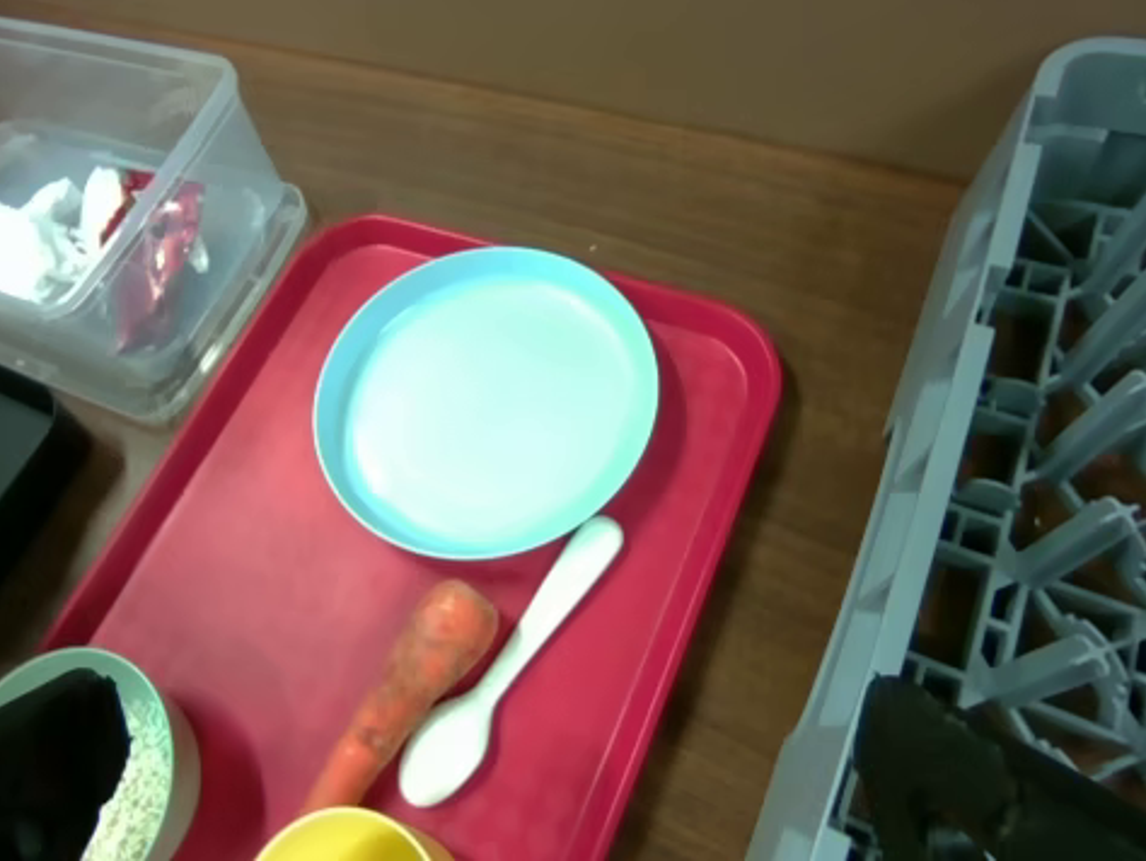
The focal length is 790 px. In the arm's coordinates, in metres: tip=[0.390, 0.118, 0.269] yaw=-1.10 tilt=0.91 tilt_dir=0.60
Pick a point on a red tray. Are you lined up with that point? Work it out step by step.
Red tray: at (242, 593)
Where the gripper would land if lowered vertically: (593, 794)
Gap right in the picture: about -0.178 m
Gap up in the picture: about 0.096 m
Picture right, in the arm's axes = (cos(yaw), sin(yaw)) = (cos(-1.10), sin(-1.10)) = (0.454, -0.891)
Picture up, in the arm's axes = (-sin(yaw), cos(yaw)) = (0.891, 0.454)
Move = gap right * picture right + gap up * picture up = -0.178 * (0.454, -0.891) + 0.096 * (0.891, 0.454) = (0.005, 0.202) m
Goal = tip + move = (0.390, 0.118) + (0.005, 0.202) = (0.395, 0.320) m
Distance to move = sqrt(0.005^2 + 0.202^2) = 0.202 m
Lined up (within 0.02 m)? 0.202 >= 0.02, so no
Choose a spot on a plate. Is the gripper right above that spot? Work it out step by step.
Plate: at (489, 373)
Where the gripper would land if lowered vertically: (593, 794)
Gap right in the picture: about -0.045 m
Gap up in the picture: about 0.211 m
Picture right, in the arm's axes = (cos(yaw), sin(yaw)) = (cos(-1.10), sin(-1.10)) = (0.454, -0.891)
Picture up, in the arm's axes = (-sin(yaw), cos(yaw)) = (0.891, 0.454)
Move = gap right * picture right + gap up * picture up = -0.045 * (0.454, -0.891) + 0.211 * (0.891, 0.454) = (0.168, 0.136) m
Goal = tip + move = (0.390, 0.118) + (0.168, 0.136) = (0.558, 0.254) m
Distance to move = sqrt(0.168^2 + 0.136^2) = 0.216 m
Lined up (within 0.02 m)? 0.216 >= 0.02, so no
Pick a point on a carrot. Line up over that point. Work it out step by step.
Carrot: at (441, 644)
Where the gripper would land if lowered vertically: (593, 794)
Gap right in the picture: about -0.061 m
Gap up in the picture: about 0.059 m
Picture right, in the arm's axes = (cos(yaw), sin(yaw)) = (cos(-1.10), sin(-1.10)) = (0.454, -0.891)
Picture up, in the arm's axes = (-sin(yaw), cos(yaw)) = (0.891, 0.454)
Move = gap right * picture right + gap up * picture up = -0.061 * (0.454, -0.891) + 0.059 * (0.891, 0.454) = (0.025, 0.081) m
Goal = tip + move = (0.390, 0.118) + (0.025, 0.081) = (0.415, 0.199) m
Distance to move = sqrt(0.025^2 + 0.081^2) = 0.085 m
Lined up already (within 0.02 m)? 0.085 >= 0.02, so no
